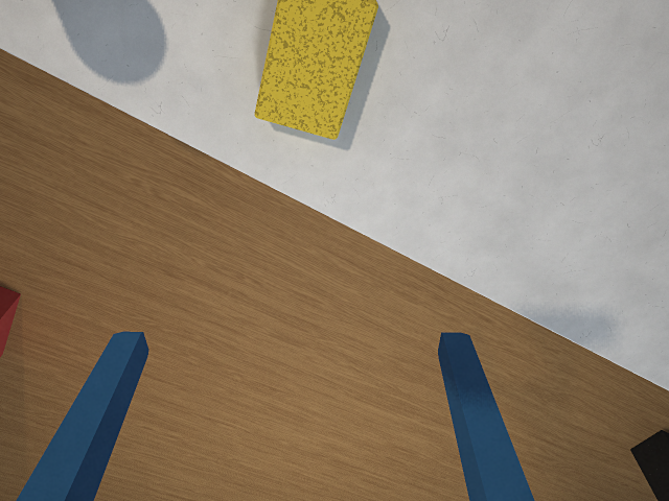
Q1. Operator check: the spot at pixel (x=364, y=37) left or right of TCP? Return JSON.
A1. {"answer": "right"}

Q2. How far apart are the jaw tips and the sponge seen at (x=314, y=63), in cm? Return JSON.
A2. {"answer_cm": 29.2}

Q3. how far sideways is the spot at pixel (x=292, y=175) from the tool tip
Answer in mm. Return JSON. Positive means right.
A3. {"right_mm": -27}

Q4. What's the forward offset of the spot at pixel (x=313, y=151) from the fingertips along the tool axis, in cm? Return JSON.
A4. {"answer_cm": 32.2}

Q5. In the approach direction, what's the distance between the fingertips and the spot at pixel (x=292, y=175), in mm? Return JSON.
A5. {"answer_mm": 322}

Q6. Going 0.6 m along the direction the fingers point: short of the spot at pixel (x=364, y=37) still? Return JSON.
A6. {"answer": false}

